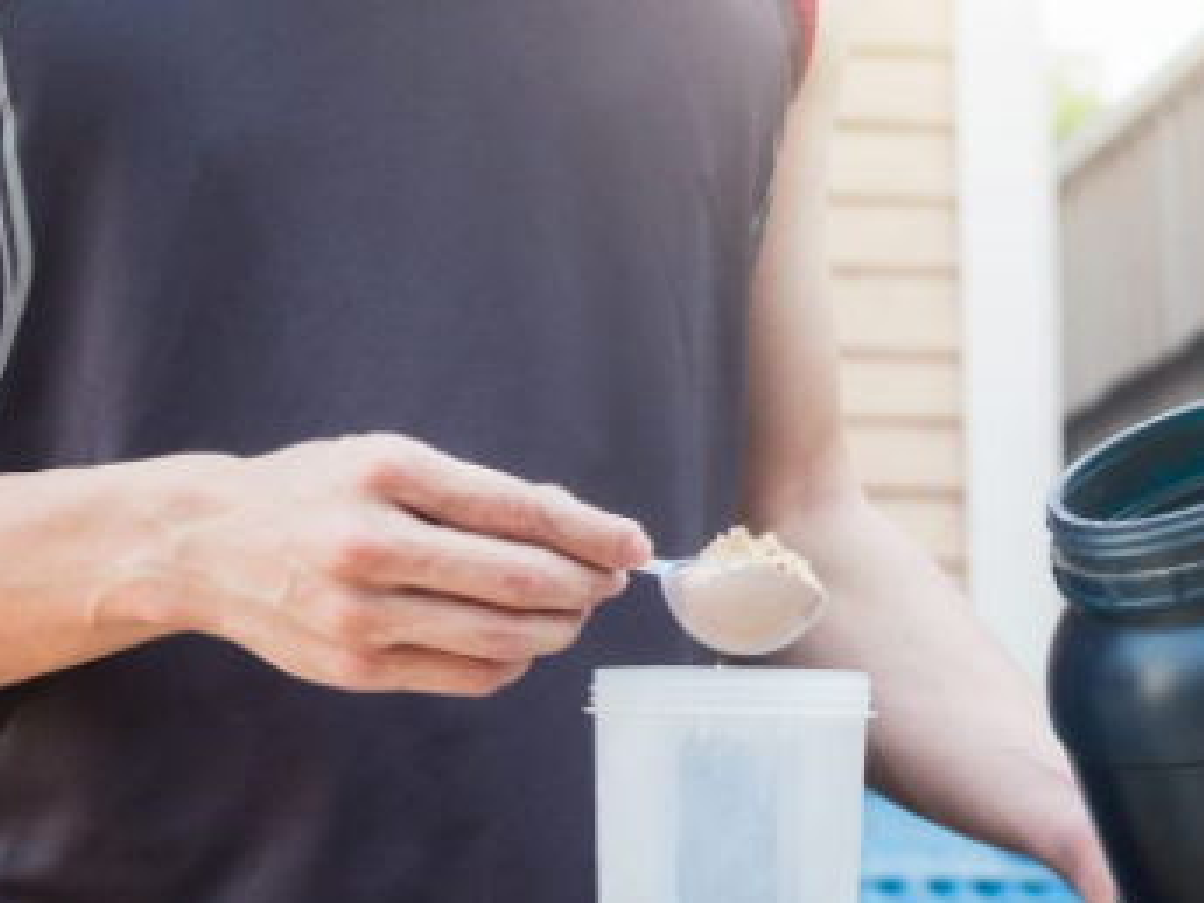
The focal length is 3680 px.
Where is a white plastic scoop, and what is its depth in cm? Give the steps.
Position in the image: (740, 603)
Endpoints: (642, 568), (817, 621)
Apparent size = sqrt((817 - 642)^2 + (621 - 568)^2) = 183 px
Real size ≈ 6.7 cm
Distance from the camera = focal length * real size / apparent size = 3680 * 6.7 / 183 = 134.7 cm
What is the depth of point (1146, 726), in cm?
131.4
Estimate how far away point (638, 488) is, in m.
1.475
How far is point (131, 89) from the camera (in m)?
1.403
